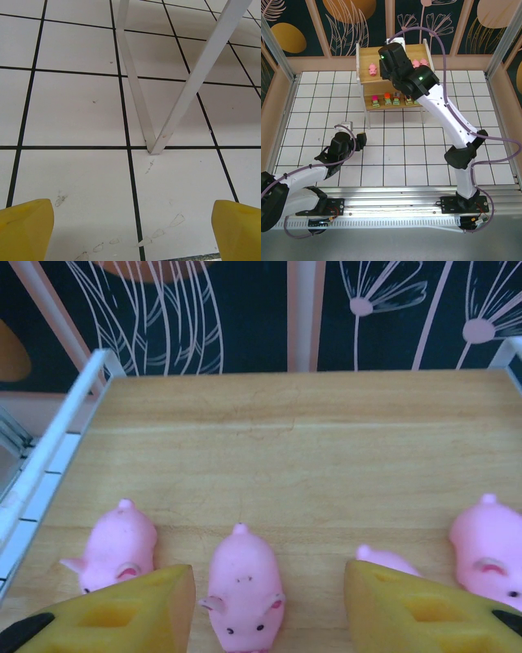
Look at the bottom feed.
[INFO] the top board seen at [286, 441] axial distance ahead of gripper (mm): 117
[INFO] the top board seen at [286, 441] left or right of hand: right
